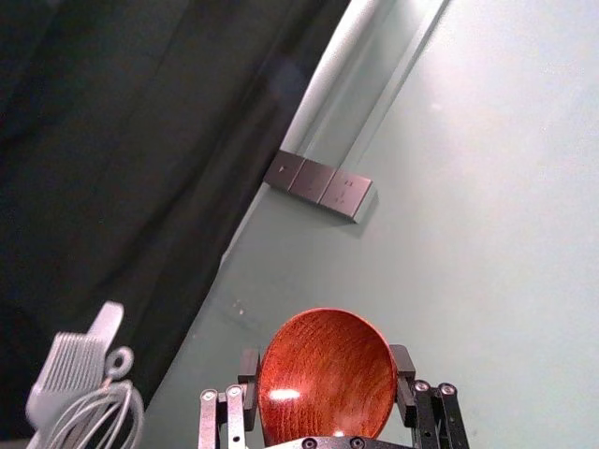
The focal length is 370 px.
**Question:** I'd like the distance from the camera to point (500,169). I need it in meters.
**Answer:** around 0.671 meters

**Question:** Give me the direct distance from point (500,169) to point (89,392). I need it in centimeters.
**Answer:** around 69.9 centimeters

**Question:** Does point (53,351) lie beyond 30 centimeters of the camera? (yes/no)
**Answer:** no

